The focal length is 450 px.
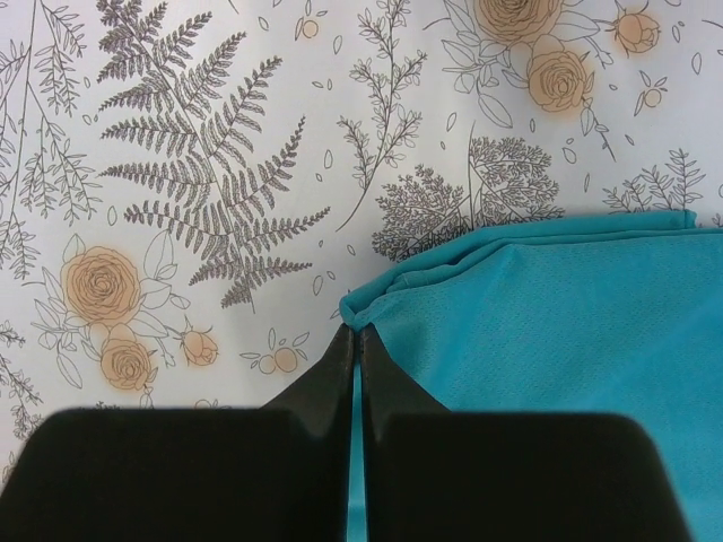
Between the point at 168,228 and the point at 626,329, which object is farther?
the point at 168,228

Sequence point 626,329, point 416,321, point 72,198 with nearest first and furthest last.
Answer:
point 416,321, point 626,329, point 72,198

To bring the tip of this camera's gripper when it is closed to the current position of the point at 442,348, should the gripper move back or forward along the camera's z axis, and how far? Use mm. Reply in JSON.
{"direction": "forward", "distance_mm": 21}

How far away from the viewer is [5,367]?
22.7cm

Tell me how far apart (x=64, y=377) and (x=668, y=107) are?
32.1 centimetres

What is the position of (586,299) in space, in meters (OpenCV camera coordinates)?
(0.096, 0.010, 0.188)

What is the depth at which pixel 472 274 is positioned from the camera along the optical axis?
171 mm

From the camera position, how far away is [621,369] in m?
0.193

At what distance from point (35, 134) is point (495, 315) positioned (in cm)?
23.0

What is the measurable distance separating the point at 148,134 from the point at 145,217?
3.9 centimetres

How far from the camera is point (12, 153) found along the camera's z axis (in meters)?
0.212

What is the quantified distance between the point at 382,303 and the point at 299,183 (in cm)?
9.2

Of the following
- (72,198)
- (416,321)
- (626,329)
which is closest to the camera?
(416,321)

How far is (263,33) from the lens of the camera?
0.201 metres

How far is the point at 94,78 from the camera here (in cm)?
20.6

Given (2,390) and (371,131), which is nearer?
(371,131)

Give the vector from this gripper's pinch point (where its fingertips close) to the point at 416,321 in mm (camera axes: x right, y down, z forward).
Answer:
(20, -3, 5)

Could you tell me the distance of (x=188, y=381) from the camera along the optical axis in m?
0.225

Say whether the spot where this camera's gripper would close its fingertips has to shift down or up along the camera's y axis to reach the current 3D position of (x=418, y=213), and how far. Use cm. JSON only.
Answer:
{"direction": "up", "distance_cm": 4.8}

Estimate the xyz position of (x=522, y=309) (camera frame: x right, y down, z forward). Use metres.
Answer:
(0.068, 0.014, 0.187)

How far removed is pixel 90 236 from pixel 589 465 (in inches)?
9.45

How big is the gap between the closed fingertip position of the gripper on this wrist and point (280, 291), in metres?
0.079

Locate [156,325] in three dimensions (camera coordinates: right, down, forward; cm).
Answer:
(-10.3, 2.5, 22.1)

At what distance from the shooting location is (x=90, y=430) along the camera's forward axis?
1.29 inches

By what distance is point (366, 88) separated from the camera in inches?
7.99

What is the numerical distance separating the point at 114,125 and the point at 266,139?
0.073 meters

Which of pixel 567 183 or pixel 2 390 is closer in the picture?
pixel 567 183
